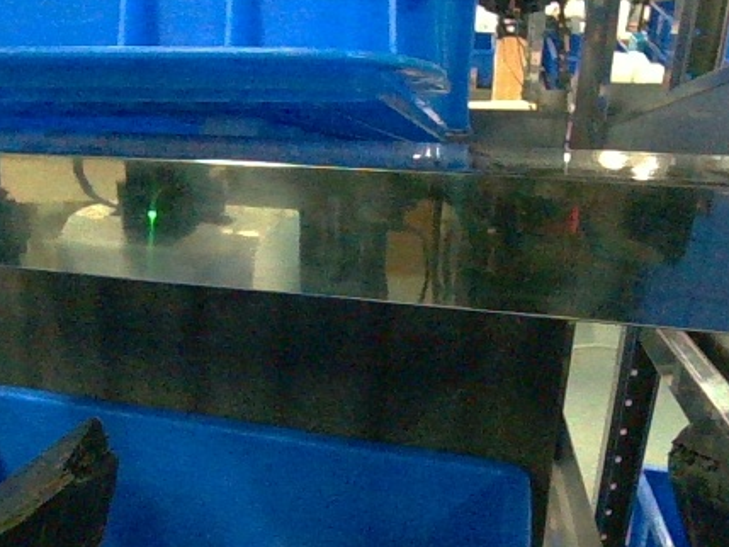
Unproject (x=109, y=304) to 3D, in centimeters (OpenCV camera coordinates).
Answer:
(-20.1, 2.5, 52.9)

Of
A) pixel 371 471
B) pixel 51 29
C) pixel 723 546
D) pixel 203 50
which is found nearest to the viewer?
pixel 723 546

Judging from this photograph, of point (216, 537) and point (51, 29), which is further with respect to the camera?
point (216, 537)

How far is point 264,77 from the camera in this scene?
0.512ft

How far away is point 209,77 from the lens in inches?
6.26

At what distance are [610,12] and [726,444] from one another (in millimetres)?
899

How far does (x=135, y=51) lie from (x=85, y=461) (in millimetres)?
102

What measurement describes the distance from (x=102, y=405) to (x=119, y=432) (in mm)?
27

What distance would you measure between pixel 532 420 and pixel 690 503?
1.254 ft

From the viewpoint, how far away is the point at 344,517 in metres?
0.491

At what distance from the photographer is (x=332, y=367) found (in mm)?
493

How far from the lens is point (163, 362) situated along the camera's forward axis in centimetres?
52.6

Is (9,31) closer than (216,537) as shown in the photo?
Yes

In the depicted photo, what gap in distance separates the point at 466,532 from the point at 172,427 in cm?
22.8

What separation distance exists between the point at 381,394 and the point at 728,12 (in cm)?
62.2

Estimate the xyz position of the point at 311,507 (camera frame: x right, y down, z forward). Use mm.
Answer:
(-39, 172, 496)

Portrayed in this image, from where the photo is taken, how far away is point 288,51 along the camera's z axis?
0.149 metres

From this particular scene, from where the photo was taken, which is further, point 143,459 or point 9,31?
point 143,459

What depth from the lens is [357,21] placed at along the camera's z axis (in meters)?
0.163

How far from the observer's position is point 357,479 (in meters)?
0.481

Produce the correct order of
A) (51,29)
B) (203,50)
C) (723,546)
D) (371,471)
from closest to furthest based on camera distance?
(723,546) → (203,50) → (51,29) → (371,471)

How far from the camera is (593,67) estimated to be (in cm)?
87.5

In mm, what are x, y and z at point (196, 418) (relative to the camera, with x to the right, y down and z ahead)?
(-129, 111, 513)
